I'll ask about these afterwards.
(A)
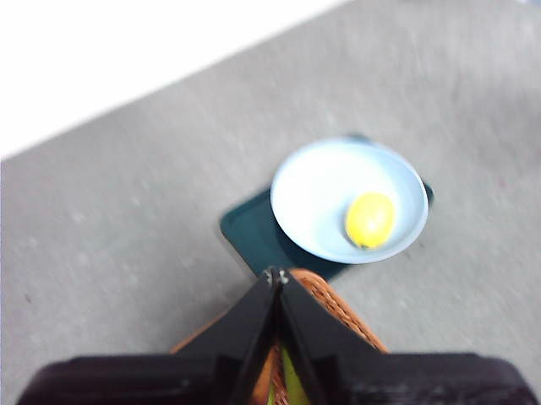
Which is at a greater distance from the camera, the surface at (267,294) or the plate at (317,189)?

plate at (317,189)

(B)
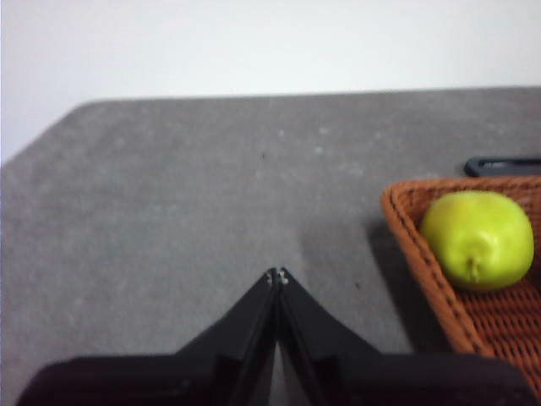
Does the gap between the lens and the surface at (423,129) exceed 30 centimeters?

Yes.

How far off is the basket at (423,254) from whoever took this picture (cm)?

24.0

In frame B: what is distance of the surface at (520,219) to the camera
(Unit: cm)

25.0

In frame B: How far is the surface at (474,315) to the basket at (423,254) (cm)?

6.7

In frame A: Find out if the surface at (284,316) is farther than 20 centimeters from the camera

No.

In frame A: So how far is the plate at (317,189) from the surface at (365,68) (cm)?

31.6

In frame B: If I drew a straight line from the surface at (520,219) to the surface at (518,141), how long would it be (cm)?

35.6

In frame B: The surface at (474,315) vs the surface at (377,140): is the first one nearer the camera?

Yes.

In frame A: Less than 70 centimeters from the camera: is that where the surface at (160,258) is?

Yes.

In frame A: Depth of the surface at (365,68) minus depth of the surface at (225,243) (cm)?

21.6

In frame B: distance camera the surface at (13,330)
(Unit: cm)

27.4

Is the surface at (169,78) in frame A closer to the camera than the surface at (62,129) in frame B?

No.

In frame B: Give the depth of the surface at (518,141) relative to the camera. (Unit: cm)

54.1

